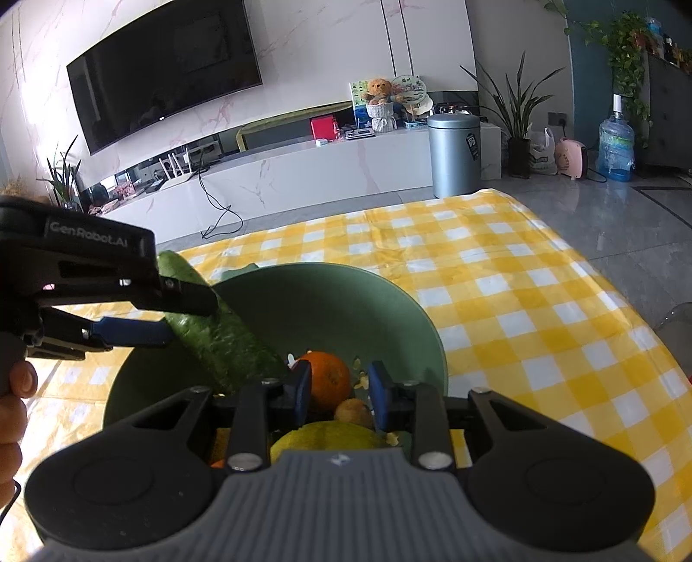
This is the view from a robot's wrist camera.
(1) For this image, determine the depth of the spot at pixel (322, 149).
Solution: 150.3 centimeters or so.
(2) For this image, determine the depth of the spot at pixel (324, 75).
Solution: 147.5 centimeters or so.
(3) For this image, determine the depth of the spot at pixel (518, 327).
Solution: 24.7 centimeters or so.
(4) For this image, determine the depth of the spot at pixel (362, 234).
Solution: 42.7 centimeters or so.
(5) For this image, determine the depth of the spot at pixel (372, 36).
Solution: 134.2 centimeters or so.
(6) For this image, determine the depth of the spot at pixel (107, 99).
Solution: 129.2 centimeters or so.
